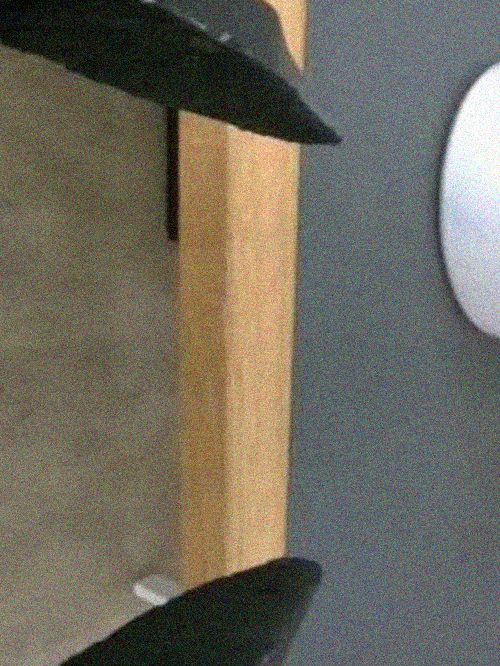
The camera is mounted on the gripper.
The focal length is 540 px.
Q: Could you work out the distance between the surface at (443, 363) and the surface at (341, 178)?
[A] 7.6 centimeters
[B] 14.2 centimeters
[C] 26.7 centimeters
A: B
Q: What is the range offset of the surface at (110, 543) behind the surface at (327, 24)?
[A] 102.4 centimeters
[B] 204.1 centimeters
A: A
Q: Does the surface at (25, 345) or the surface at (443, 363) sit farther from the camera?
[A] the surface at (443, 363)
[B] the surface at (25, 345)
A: B
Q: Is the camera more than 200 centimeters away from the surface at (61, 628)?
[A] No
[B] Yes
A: A
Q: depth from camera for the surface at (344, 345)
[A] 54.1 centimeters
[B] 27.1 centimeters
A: B
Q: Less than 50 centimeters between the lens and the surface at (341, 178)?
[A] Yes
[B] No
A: A
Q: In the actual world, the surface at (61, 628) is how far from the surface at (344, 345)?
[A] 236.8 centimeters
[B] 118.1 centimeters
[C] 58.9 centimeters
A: B
